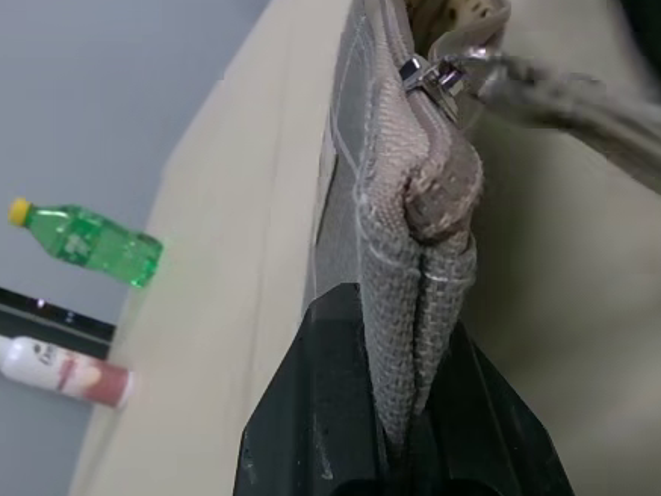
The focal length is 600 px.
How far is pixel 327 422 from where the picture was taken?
0.201 ft

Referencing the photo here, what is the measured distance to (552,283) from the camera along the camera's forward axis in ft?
0.509

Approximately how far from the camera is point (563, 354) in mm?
142

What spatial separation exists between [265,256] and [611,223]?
0.248 metres

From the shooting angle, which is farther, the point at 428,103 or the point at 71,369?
the point at 71,369

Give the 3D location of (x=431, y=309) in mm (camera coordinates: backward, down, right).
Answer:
(-62, 6, 10)

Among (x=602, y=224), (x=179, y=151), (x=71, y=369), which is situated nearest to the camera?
(x=602, y=224)

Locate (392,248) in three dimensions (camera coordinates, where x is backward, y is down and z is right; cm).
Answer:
(-6.1, 0.0, 0.6)

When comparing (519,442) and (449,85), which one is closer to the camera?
(519,442)

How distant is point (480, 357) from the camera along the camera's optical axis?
0.070m

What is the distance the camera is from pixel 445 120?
0.232ft

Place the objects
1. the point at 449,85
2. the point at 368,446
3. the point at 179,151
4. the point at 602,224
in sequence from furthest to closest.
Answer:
the point at 179,151
the point at 602,224
the point at 449,85
the point at 368,446

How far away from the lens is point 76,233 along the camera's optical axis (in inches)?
23.76

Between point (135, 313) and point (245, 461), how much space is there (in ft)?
2.039

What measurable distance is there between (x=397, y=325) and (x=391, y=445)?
0.042 ft

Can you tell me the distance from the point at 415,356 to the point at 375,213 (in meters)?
0.016

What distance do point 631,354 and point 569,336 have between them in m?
0.018

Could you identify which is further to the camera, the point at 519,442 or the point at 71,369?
the point at 71,369

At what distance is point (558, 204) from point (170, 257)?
0.501 m

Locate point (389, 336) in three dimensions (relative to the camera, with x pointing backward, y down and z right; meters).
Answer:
(-0.063, 0.009, 0.006)

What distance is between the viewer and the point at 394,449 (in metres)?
0.063

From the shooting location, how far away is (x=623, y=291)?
0.134 metres

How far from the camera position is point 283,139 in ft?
1.437
